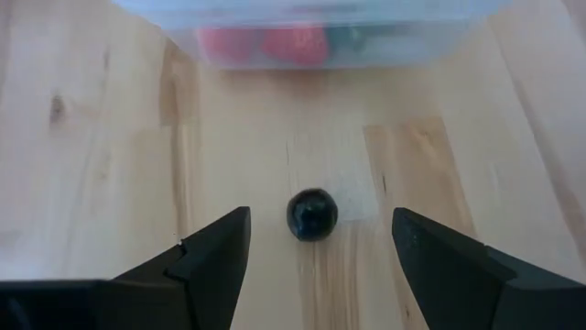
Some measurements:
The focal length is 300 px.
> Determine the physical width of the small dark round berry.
23 mm
